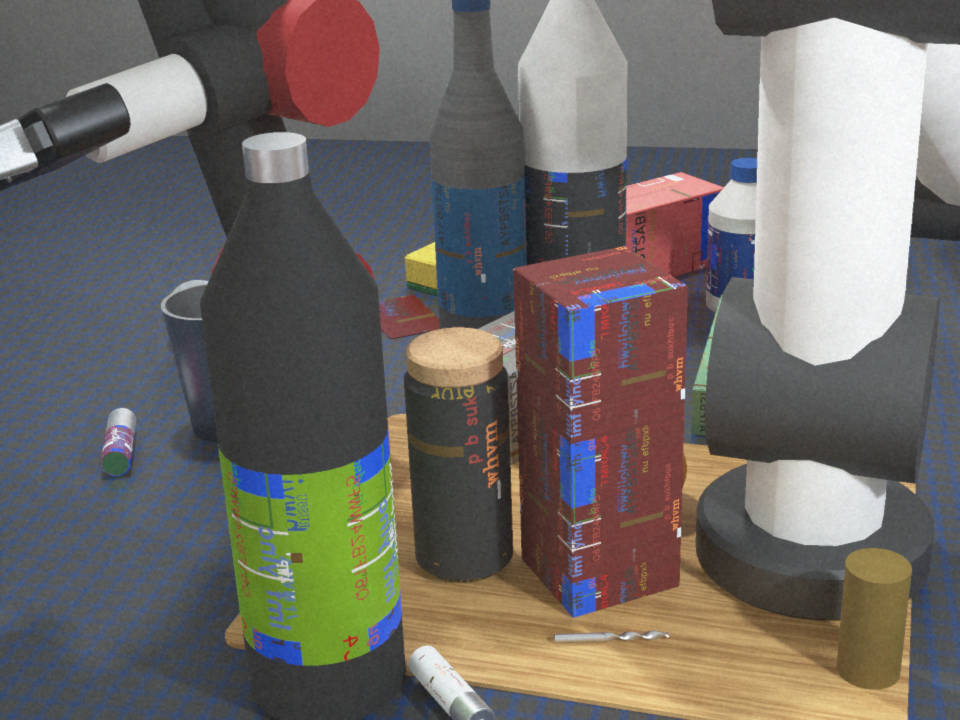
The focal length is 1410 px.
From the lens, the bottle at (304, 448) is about 68.7 centimetres away.
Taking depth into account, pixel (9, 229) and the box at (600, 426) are 95.3 centimetres apart.
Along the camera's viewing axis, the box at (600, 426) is 79.2 centimetres out.
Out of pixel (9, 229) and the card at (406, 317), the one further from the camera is pixel (9, 229).
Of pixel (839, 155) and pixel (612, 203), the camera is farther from pixel (612, 203).
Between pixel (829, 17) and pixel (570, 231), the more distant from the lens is pixel (570, 231).
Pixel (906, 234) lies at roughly 76.2 centimetres from the camera.
